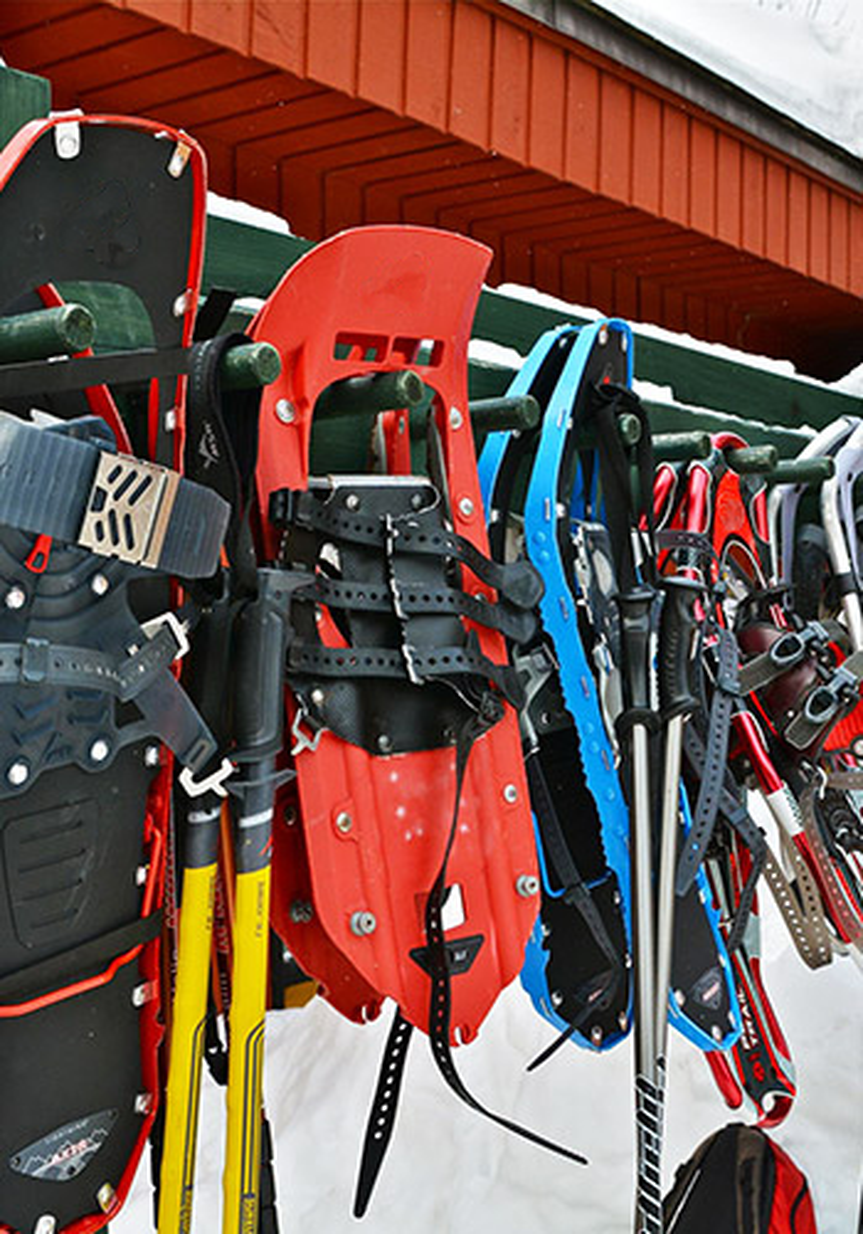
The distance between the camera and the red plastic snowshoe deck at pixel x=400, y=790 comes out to 1.38 meters.
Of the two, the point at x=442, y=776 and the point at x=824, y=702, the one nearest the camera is the point at x=442, y=776.
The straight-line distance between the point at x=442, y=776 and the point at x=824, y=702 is 0.53 meters.
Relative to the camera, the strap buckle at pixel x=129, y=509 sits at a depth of 1.17 meters.
